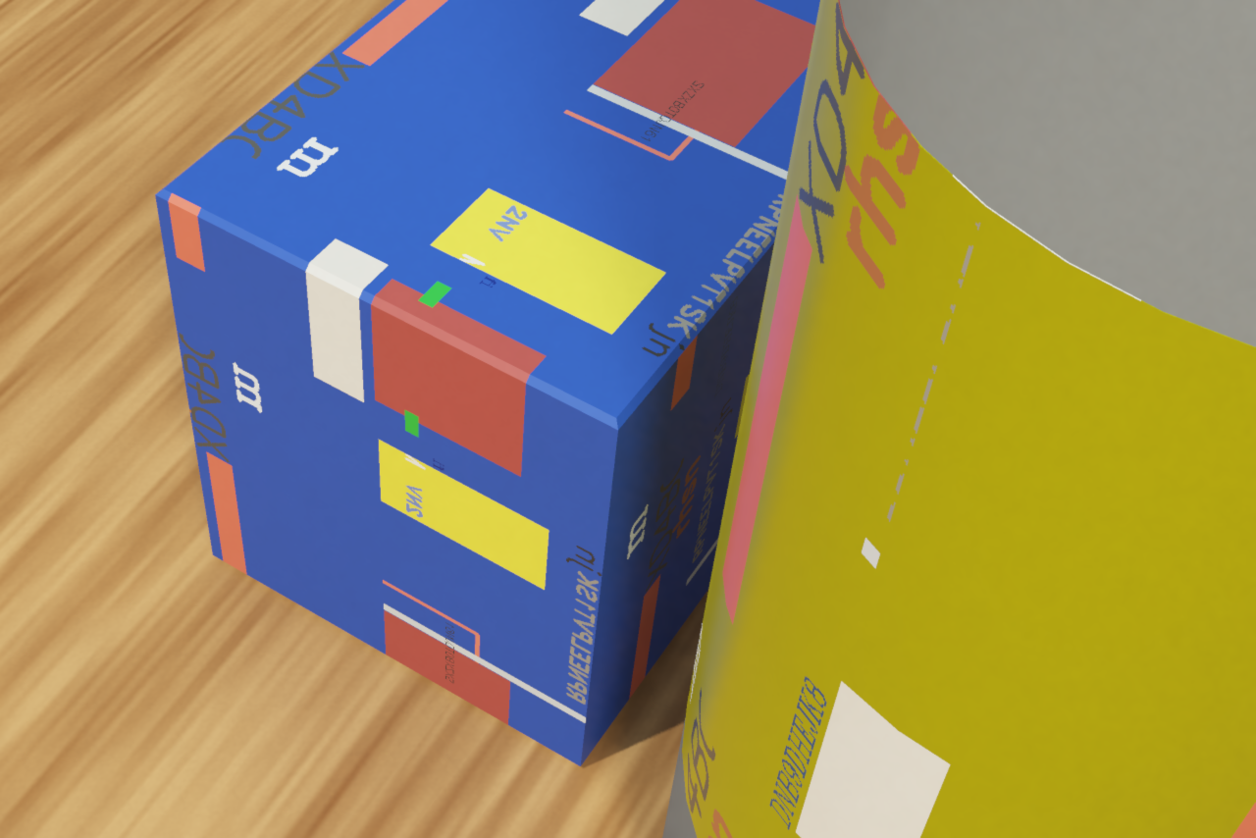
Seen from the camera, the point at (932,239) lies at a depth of 122 millimetres.
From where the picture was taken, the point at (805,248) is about 142 millimetres away.
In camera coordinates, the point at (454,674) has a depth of 259 millimetres.
